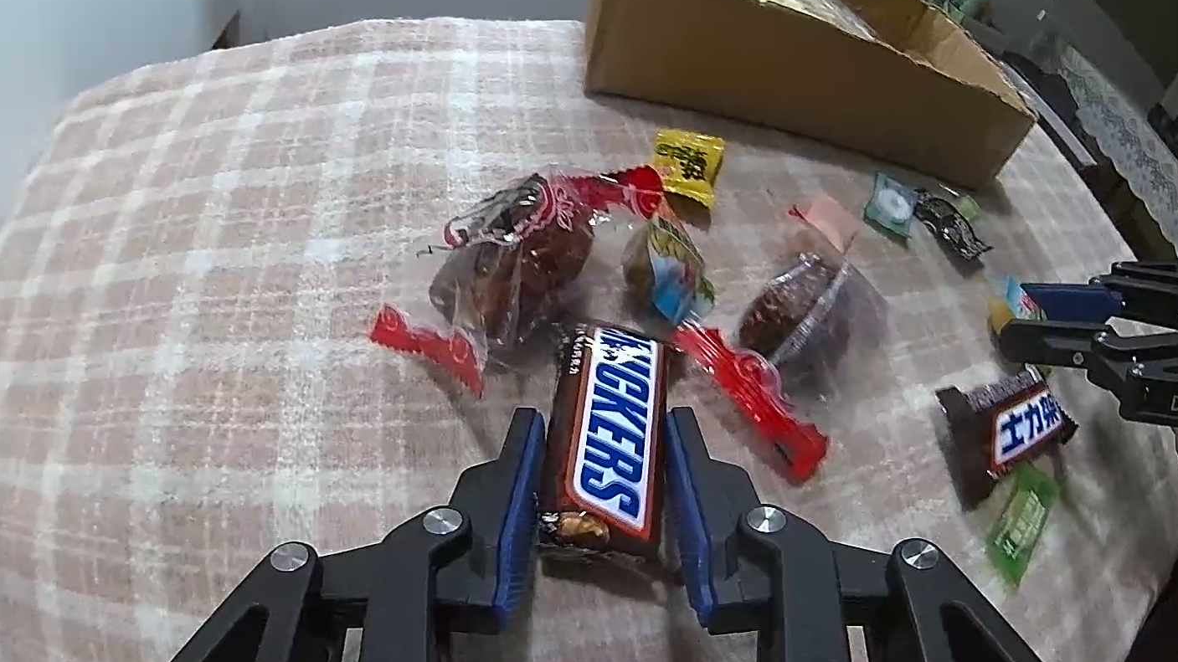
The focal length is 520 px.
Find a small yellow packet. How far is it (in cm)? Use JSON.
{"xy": [686, 158], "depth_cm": 19.0}
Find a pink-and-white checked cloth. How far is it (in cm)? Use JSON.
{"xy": [169, 392], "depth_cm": 10.7}
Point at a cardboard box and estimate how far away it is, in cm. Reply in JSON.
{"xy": [923, 102], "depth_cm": 20.2}
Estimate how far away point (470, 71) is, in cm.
21.5
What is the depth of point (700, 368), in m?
0.149
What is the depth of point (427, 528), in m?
0.074
